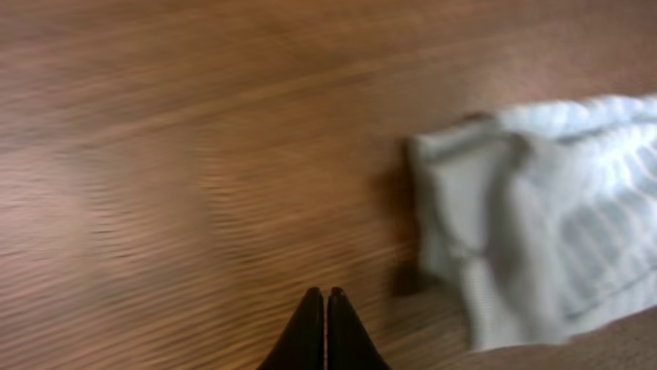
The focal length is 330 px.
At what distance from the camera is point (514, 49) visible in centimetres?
14.2

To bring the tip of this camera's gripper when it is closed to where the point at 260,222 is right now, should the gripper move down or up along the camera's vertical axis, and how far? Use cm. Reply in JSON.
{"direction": "up", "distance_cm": 2.1}

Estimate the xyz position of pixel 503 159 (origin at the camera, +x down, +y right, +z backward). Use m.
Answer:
(-0.011, 0.070, -0.134)

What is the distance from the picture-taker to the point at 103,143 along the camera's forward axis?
0.105 meters

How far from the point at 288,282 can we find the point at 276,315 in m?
0.013

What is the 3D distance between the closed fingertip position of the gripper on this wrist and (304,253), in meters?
0.030

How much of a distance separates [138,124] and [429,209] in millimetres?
109

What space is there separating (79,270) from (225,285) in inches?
1.78

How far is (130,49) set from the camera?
106 mm

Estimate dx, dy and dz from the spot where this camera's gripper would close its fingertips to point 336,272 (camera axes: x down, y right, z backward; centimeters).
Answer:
(-0.1, 0.4, -3.0)

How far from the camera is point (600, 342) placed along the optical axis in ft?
0.525

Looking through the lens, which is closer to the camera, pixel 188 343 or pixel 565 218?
pixel 188 343

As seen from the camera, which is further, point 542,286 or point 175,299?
point 542,286

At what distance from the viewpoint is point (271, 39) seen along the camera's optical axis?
11.7 cm

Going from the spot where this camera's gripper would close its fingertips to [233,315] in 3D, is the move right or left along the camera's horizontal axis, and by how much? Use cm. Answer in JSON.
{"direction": "left", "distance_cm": 3.3}

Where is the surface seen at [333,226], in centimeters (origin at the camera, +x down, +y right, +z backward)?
(1.5, 0.1, -12.5)

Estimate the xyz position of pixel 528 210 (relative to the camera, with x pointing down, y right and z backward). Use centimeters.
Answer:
(1.0, 8.2, -13.7)

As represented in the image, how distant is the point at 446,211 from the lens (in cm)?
12.9

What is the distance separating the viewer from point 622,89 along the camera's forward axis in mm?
158

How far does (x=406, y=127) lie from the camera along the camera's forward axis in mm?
131

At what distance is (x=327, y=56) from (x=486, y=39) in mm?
69

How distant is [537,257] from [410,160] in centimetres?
6.8

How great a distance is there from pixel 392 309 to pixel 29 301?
122mm

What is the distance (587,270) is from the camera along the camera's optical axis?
0.148 metres

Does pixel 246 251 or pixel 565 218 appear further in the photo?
pixel 565 218
